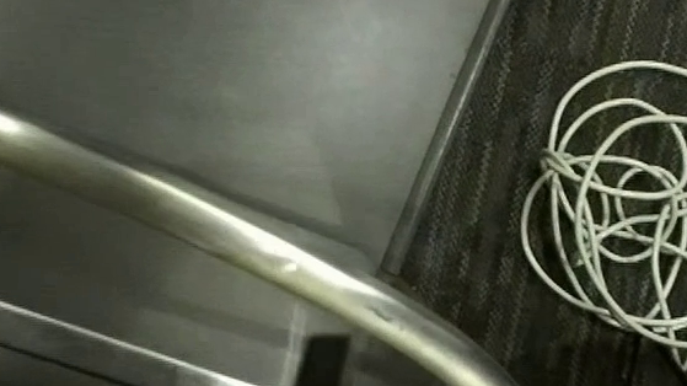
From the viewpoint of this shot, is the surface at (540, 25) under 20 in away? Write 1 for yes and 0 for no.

0

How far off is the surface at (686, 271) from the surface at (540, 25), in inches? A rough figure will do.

Measured point to point, the surface at (540, 25) and the surface at (686, 271) are 15 in apart.

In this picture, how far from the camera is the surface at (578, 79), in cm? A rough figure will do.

Relative to the camera, the surface at (578, 79) sits at a depth of 117 cm.

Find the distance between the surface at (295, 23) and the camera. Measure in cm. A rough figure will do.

The surface at (295, 23) lies at roughly 113 cm from the camera.

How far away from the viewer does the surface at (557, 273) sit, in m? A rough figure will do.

Measured from the camera, the surface at (557, 273) is 1.19 m away.

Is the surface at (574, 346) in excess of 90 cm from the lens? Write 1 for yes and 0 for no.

1

